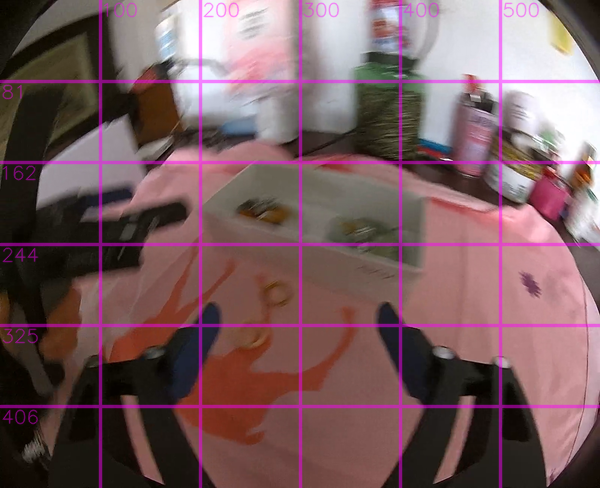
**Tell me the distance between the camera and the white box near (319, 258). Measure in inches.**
I'd say 6.2 inches.

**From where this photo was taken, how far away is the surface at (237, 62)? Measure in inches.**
Around 11.5 inches.

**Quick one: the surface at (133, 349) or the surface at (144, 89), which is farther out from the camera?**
The surface at (144, 89) is farther.

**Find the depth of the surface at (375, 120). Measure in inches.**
Close to 11.9 inches.

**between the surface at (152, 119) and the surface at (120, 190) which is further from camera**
The surface at (152, 119) lies farther out.

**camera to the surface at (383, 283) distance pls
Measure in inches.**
I'd estimate 5.7 inches.

